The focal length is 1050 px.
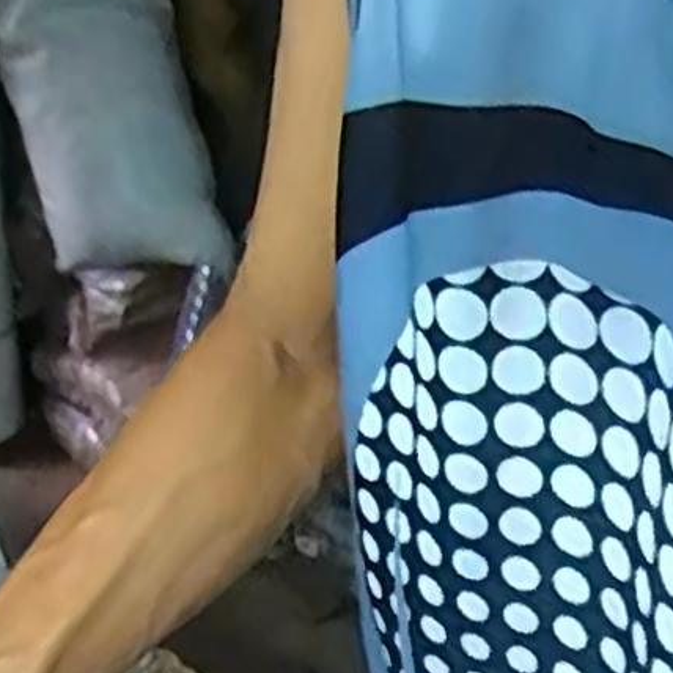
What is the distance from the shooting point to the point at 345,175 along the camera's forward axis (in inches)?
11.69

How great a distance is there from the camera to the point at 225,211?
1986 millimetres

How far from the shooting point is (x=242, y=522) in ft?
1.36

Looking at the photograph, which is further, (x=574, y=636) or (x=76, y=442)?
(x=76, y=442)

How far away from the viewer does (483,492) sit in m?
0.28

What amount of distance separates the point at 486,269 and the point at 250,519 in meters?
0.20

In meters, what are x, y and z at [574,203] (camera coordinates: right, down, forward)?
(0.052, -0.029, 0.231)

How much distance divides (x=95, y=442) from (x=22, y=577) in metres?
1.70

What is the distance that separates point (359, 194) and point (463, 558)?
0.11 metres

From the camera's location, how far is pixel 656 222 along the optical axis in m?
0.22

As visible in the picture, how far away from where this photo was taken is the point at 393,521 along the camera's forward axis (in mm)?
319

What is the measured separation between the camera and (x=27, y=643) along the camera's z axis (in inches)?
14.85

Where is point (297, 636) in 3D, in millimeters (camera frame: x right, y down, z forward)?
(-25, 196, 678)

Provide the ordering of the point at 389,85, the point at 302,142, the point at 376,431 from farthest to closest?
the point at 302,142
the point at 376,431
the point at 389,85

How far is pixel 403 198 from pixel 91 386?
1785 mm

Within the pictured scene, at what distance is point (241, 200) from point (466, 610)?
5.724 ft

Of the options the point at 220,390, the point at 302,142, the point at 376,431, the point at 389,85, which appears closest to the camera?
the point at 389,85

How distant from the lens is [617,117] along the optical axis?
8.69 inches

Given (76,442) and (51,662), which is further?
(76,442)

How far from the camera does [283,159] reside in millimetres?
372

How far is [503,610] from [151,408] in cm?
18.1

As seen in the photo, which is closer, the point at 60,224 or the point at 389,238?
the point at 389,238

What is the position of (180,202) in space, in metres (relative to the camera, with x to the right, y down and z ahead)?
(-0.297, -0.254, 1.973)
